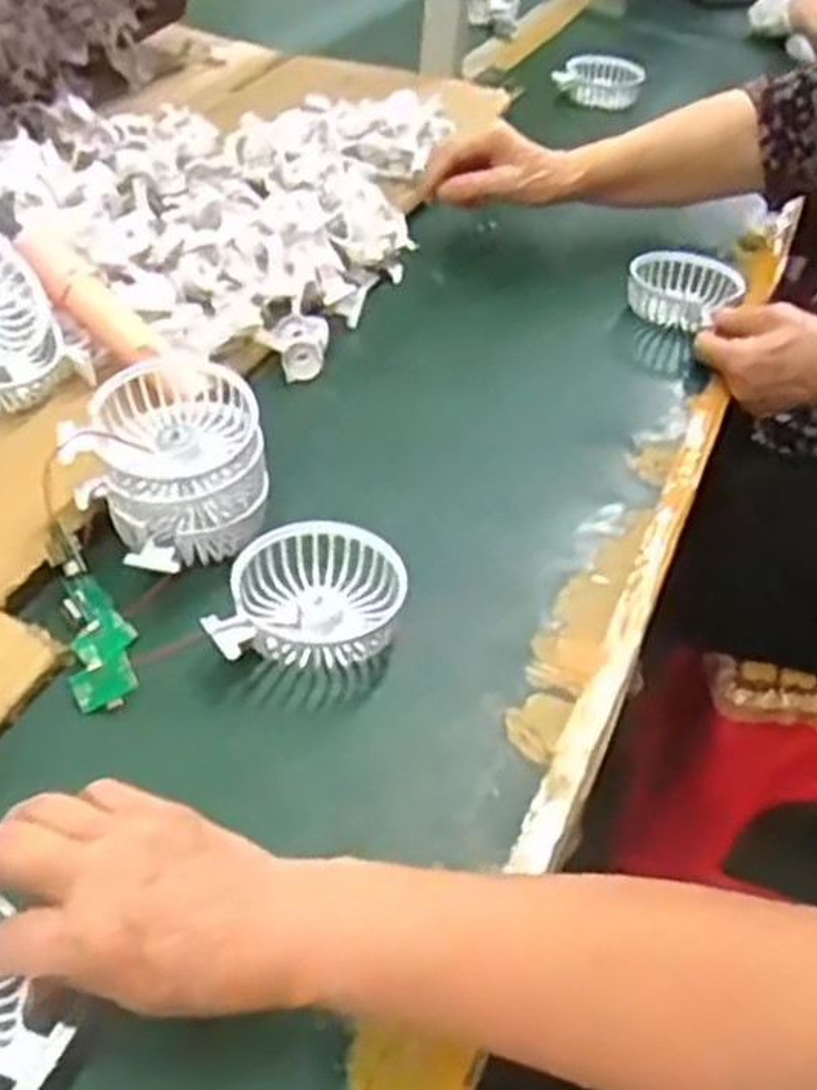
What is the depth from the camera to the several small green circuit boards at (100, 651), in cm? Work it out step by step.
Edges: (83, 572), (95, 713)
Real size parallel to the image plane ≈ 7.1 cm
Size in the image = √((95 - 83)² + (713 - 572)²) = 142 px
Focal length ≈ 1070 px
Depth = focal length · real size / size in the image = 1070 · 7.1 / 142 = 53.5 cm
